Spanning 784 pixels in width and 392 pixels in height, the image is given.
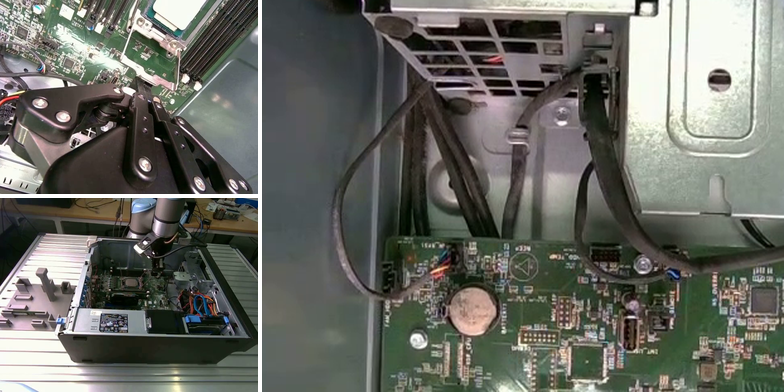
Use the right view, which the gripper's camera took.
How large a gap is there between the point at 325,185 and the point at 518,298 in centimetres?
8.8

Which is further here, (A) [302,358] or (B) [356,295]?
(B) [356,295]

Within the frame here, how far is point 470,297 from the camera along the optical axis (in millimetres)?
207

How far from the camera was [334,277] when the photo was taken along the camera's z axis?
0.598 ft

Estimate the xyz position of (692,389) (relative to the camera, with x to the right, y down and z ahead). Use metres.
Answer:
(0.072, 0.082, 0.200)

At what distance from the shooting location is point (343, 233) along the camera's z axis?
0.594 ft

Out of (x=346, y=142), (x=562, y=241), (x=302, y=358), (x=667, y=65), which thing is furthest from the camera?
(x=562, y=241)

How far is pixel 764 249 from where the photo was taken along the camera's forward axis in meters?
0.196

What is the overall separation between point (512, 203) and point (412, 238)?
46 millimetres

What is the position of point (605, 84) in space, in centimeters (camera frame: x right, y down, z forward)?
(2.5, -3.4, 15.4)

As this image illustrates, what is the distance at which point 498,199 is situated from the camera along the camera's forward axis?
23.2 centimetres

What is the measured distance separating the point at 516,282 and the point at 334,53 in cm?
11.0

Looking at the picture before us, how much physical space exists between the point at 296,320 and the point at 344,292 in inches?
1.24

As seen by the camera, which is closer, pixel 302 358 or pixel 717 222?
pixel 302 358

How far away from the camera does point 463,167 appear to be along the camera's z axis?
22.5 cm

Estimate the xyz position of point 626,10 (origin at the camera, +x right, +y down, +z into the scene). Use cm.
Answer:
(2.8, -4.9, 13.4)

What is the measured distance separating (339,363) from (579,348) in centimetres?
9.4

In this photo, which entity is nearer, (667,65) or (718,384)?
(667,65)

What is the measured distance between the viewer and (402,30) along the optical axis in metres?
0.152

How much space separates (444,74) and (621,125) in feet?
0.286

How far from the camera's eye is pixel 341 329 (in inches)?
7.39

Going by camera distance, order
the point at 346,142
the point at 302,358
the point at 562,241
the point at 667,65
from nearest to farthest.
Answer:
the point at 667,65 < the point at 302,358 < the point at 346,142 < the point at 562,241

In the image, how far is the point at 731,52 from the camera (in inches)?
5.05
